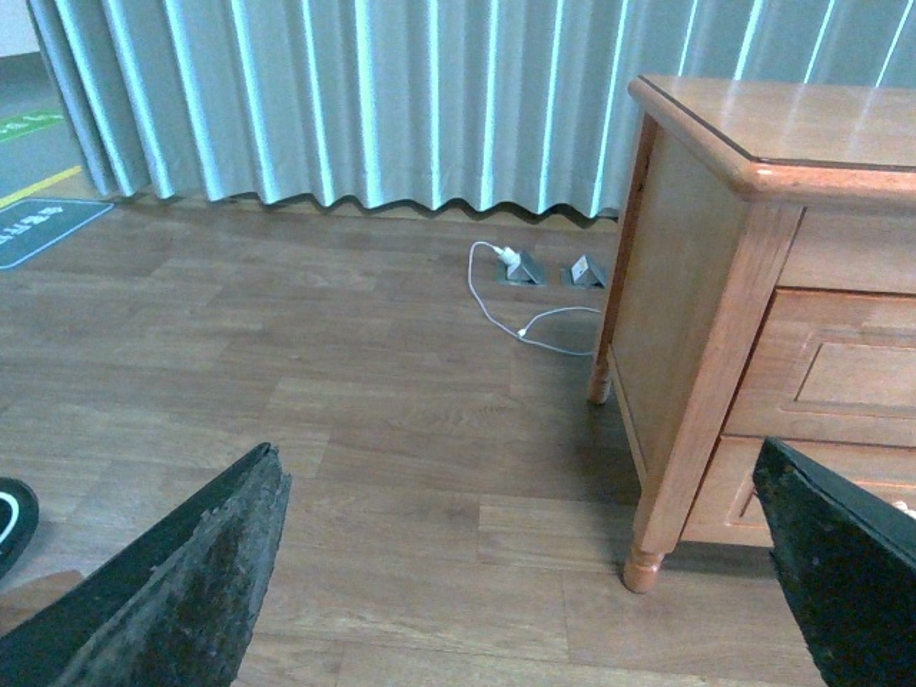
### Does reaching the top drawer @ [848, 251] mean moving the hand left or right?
right

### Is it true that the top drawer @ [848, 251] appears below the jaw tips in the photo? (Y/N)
N

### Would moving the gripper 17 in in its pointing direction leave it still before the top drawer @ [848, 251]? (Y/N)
N

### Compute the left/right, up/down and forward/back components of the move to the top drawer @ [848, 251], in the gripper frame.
10.8 in right; 3.0 in down; 12.4 in forward

